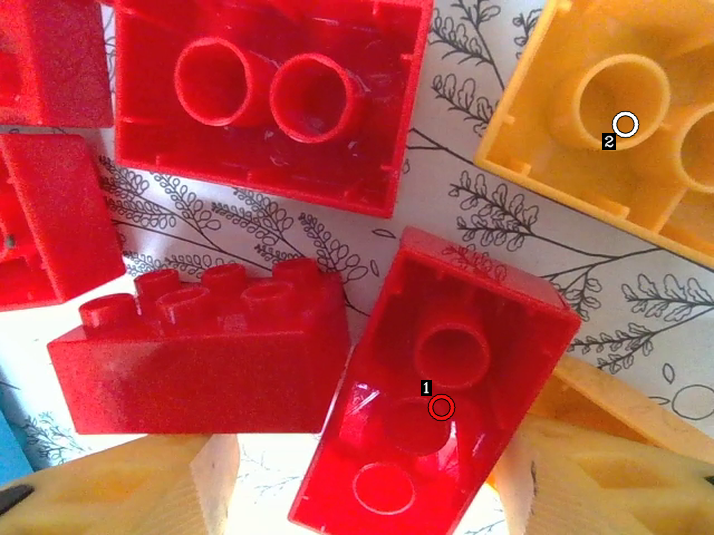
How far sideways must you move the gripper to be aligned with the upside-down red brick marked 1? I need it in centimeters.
Right by 1.4cm.
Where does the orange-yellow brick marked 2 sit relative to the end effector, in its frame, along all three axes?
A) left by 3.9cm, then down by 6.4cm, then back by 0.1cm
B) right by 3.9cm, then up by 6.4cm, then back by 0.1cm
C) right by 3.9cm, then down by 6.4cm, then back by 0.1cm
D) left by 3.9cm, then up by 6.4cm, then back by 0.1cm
B
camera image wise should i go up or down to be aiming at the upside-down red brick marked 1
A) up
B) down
A
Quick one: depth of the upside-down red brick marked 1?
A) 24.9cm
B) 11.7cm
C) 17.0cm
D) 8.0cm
D
